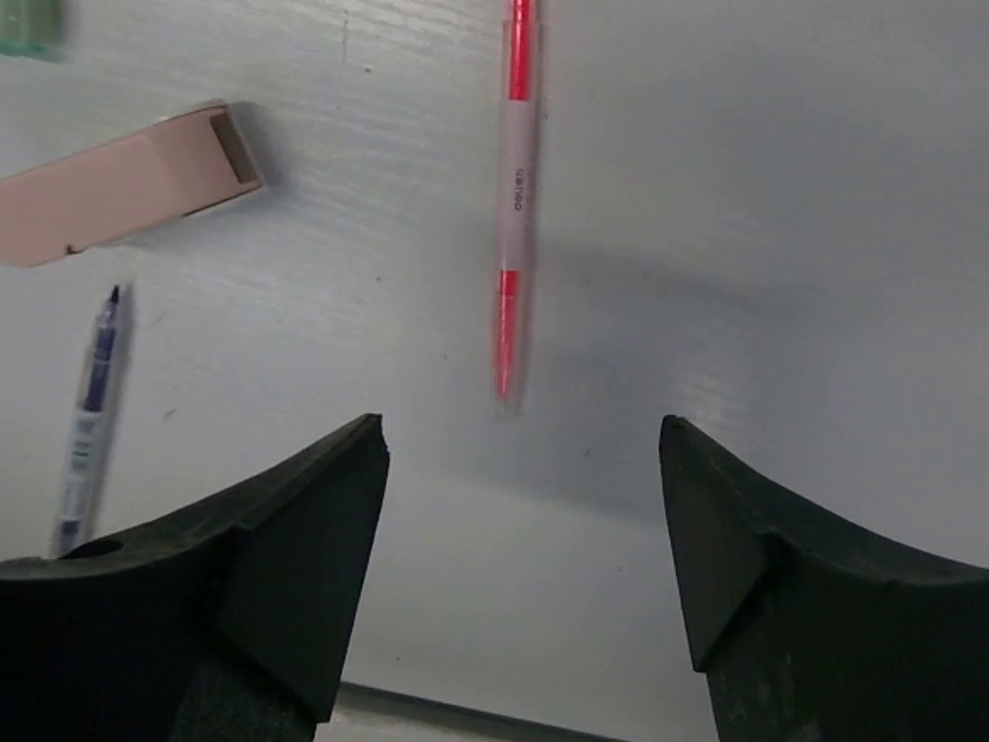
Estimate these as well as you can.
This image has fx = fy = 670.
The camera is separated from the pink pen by eighteen centimetres.
